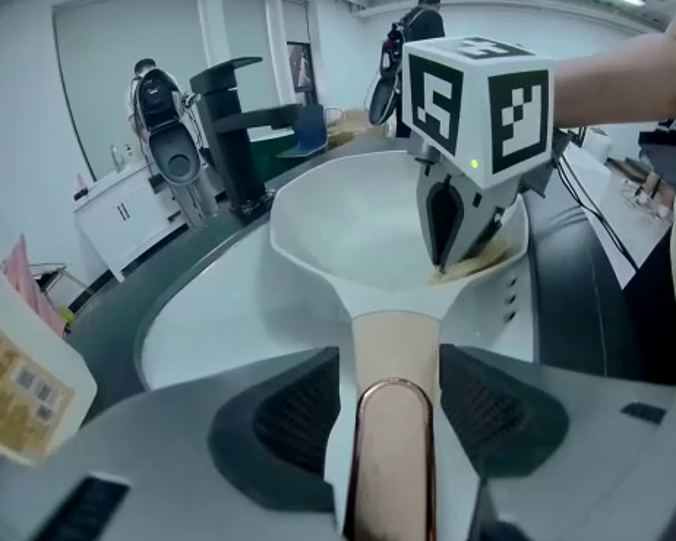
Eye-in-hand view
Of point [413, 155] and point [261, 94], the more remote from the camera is point [261, 94].
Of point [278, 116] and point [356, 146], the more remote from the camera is point [356, 146].
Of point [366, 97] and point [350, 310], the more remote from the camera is point [366, 97].
